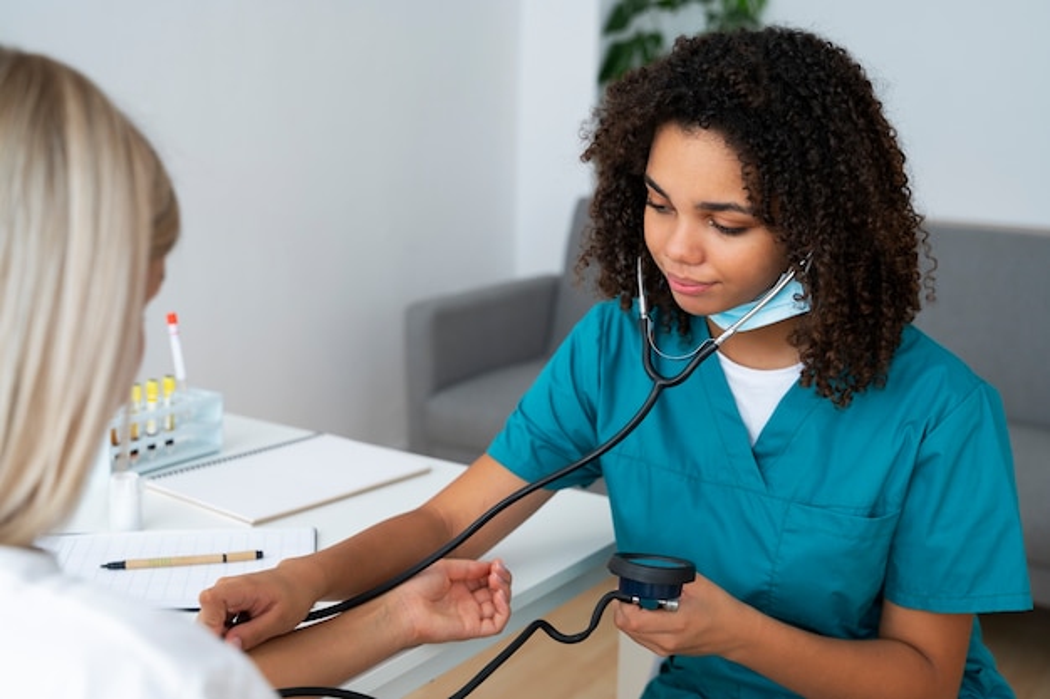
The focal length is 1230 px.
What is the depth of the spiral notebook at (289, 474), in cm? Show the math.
Edge pixels: (148, 484), (429, 464)
Real span across the view ≈ 32.5 cm
Apparent span = √((429 - 148)² + (484 - 464)²) = 282 px
Depth = focal length × real span / apparent span = 1230 × 32.5 / 282 = 141.8 cm
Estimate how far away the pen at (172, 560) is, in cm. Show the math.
Edge pixels: (100, 566), (264, 554)
Real span across the view ≈ 15.1 cm
Apparent span = √((264 - 100)² + (566 - 554)²) = 164 px
Depth = focal length × real span / apparent span = 1230 × 15.1 / 164 = 113.2 cm
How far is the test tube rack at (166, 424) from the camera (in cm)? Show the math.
Edge pixels: (109, 431), (222, 431)
Real span across the view ≈ 13.9 cm
Apparent span = 222 - 109 = 113 px
Depth = focal length × real span / apparent span = 1230 × 13.9 / 113 = 151.3 cm
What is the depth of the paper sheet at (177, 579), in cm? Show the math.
Edge pixels: (40, 546), (316, 539)
Real span across the view ≈ 26.3 cm
Apparent span = √((316 - 40)² + (546 - 539)²) = 276 px
Depth = focal length × real span / apparent span = 1230 × 26.3 / 276 = 117.2 cm
